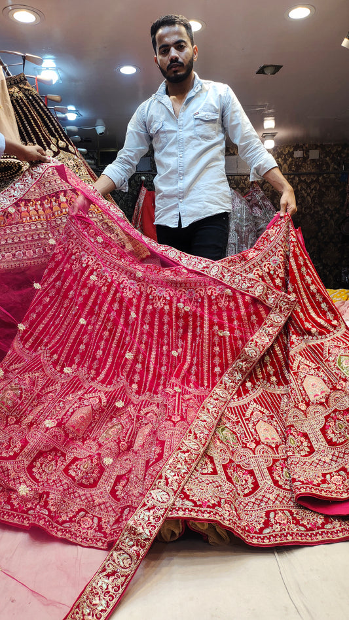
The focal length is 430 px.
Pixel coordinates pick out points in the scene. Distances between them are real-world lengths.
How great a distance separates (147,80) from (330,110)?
2020 mm

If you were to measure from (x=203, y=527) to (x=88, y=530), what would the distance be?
0.82 feet

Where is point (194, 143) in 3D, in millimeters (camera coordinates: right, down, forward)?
(84, -717, 1850)

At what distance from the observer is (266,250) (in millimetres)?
1530

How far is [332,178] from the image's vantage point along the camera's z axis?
19.0 ft

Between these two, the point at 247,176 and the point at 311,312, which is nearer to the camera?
the point at 311,312

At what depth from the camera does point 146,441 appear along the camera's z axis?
1133mm

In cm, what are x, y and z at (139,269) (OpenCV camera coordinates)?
(-12, -14, 148)

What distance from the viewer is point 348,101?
4.20 metres

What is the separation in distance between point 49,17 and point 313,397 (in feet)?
9.29

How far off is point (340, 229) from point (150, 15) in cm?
406

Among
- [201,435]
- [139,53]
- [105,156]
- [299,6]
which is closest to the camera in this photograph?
[201,435]

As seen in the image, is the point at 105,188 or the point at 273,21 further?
the point at 273,21

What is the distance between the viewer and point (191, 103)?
1875 millimetres

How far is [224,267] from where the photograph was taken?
1479 millimetres

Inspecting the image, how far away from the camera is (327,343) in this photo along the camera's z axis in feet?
4.56

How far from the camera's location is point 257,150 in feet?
5.82

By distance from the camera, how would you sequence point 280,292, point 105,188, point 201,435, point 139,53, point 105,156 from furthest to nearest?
point 105,156 → point 139,53 → point 105,188 → point 280,292 → point 201,435

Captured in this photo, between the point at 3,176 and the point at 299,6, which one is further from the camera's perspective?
the point at 299,6

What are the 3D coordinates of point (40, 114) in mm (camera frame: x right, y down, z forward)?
(-716, -1042, 2293)

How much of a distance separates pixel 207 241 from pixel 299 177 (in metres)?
4.54

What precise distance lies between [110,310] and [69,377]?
0.26 meters

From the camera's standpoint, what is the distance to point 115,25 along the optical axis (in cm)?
281
